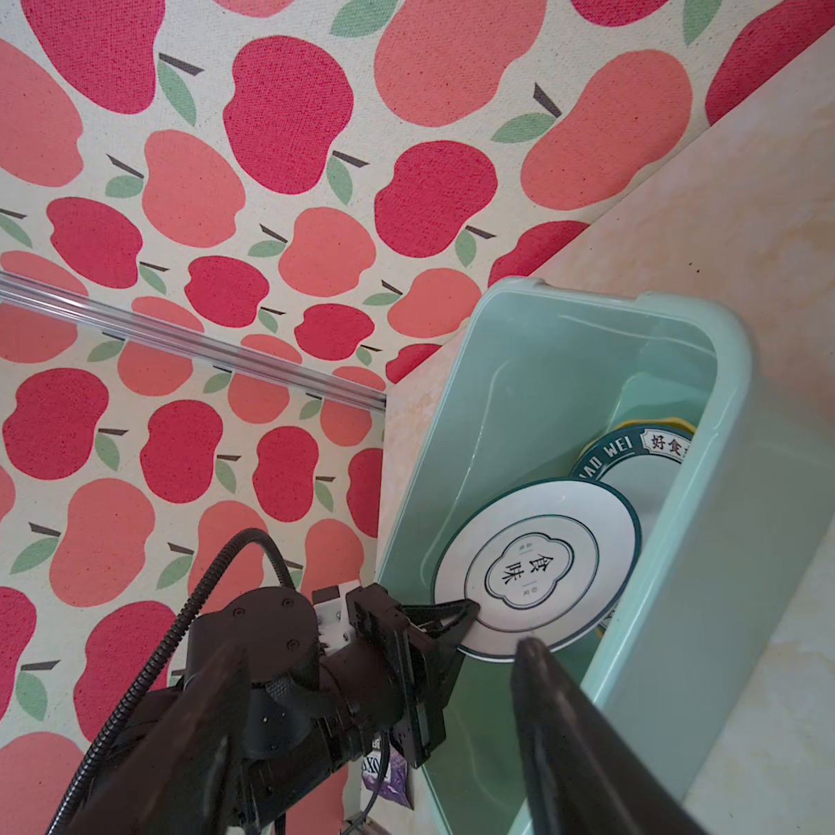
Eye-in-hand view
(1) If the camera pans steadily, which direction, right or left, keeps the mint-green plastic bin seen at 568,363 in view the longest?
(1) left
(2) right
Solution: 2
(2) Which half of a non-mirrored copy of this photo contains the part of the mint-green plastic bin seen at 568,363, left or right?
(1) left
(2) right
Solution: 2
